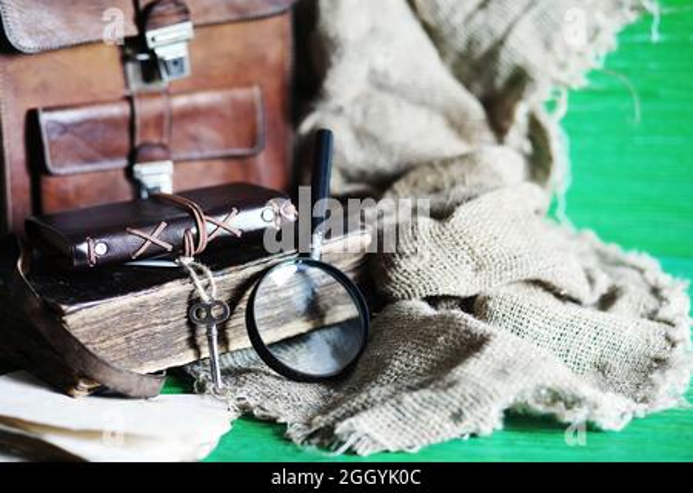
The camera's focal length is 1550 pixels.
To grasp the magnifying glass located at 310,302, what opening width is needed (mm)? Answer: About 80 millimetres.
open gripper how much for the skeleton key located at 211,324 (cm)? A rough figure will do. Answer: About 2 centimetres.
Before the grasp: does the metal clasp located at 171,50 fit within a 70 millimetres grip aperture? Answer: Yep.
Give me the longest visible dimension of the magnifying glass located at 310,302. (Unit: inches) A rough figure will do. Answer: About 7 inches.
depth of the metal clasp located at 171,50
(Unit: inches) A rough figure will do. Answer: About 45 inches.
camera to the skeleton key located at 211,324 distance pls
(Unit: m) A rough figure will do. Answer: About 1.01 metres.
